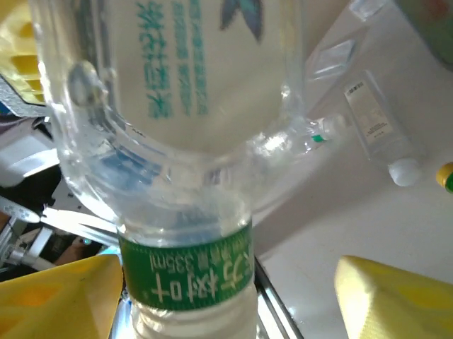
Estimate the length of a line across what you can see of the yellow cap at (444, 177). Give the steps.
Physical span ≈ 2.4 cm
Edge pixels: (444, 165), (444, 187)
Span in the image = 187 - 165 = 22 px
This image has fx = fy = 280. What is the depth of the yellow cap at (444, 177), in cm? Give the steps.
Distance = focal length · physical span / span in the image = 280 · 2.4 / 22 = 30.5 cm
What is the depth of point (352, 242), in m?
0.371
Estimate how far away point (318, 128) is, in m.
0.481
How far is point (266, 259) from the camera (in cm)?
48.1
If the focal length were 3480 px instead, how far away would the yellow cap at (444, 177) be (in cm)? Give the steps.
Distance = focal length · physical span / span in the image = 3480 · 2.4 / 22 = 379.6 cm
